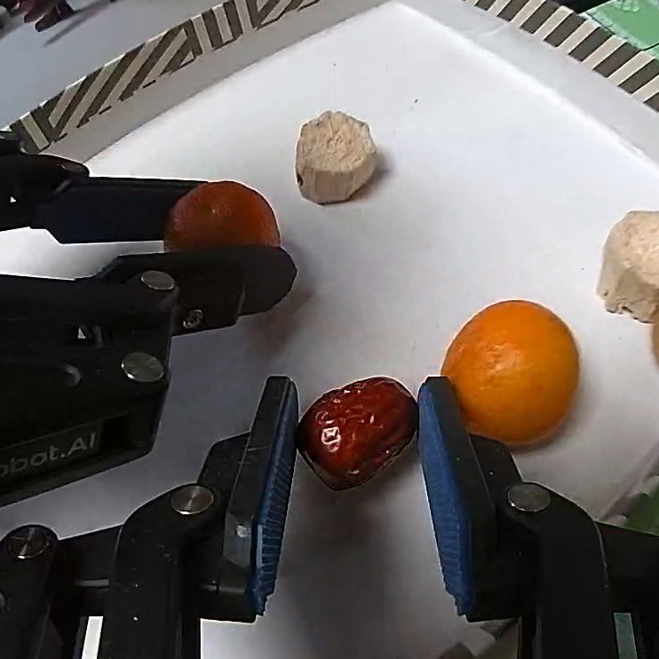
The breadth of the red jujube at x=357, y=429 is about 3 centimetres.
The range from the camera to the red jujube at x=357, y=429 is 12 centimetres.
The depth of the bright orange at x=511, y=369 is 11 centimetres.
